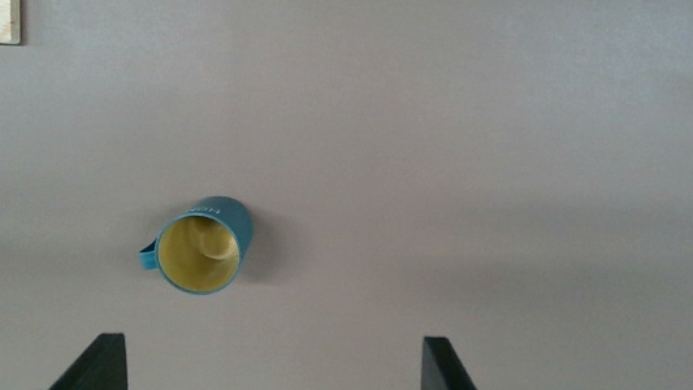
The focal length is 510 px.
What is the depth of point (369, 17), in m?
0.53
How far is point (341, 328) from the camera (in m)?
0.58
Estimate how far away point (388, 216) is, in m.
0.56
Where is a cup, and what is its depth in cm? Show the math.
Location: (198, 252)
Endpoints: (171, 282), (242, 207)
Size in the image = √((242 − 171)² + (282 − 207)²) = 103 px
Actual size ≈ 10.7 cm
Depth = focal length × actual size ÷ size in the image = 510 × 10.7 ÷ 103 = 53.0 cm
